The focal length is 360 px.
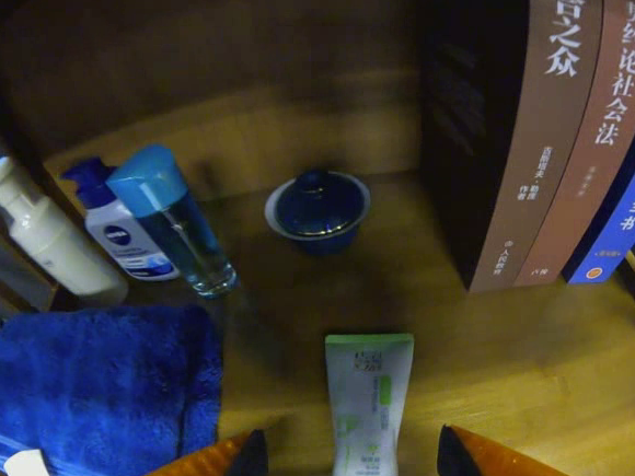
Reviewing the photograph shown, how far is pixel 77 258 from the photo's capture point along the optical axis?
0.763ft

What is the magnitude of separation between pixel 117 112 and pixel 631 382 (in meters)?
0.470

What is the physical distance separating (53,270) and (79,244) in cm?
3.2

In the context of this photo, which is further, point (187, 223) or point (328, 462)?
point (187, 223)

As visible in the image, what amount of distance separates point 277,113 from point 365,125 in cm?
7.6

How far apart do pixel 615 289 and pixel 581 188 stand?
0.129m

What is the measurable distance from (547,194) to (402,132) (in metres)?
0.173

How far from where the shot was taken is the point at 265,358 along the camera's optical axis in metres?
0.227

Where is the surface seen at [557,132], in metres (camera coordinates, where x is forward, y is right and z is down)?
(0.128, 0.104, -0.060)

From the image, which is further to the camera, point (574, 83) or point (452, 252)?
point (452, 252)

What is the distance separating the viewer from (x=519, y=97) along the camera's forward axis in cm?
11.9

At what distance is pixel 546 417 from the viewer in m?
0.159

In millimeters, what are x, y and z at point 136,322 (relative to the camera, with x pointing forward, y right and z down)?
(189, -109, 52)

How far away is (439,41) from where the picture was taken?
0.191 metres

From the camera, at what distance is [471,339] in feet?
0.687

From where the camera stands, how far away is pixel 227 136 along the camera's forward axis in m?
0.302

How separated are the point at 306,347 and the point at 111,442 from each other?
144mm

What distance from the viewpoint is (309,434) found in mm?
183

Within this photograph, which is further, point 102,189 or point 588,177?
point 102,189

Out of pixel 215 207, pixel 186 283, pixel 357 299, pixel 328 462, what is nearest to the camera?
pixel 328 462

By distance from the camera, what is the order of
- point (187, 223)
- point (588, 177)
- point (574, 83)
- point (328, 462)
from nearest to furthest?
1. point (574, 83)
2. point (588, 177)
3. point (328, 462)
4. point (187, 223)

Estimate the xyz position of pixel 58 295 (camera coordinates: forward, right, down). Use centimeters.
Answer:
(27.7, -25.3, 5.0)

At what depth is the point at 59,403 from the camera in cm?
15.1
